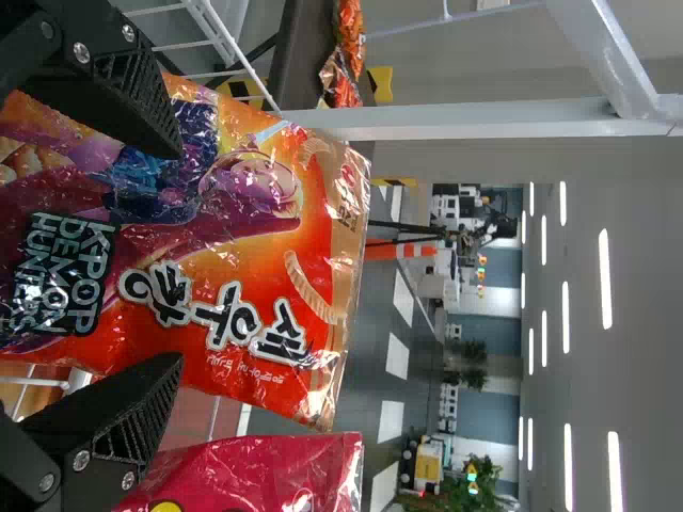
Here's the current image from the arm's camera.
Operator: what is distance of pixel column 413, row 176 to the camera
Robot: 207.9 cm.
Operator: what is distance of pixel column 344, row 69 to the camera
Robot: 111.0 cm.
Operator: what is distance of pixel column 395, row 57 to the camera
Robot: 165.2 cm.
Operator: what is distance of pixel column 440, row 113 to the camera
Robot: 24.5 cm.
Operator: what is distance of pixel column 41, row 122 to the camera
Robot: 17.4 cm.
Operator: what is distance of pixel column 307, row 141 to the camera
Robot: 24.2 cm.
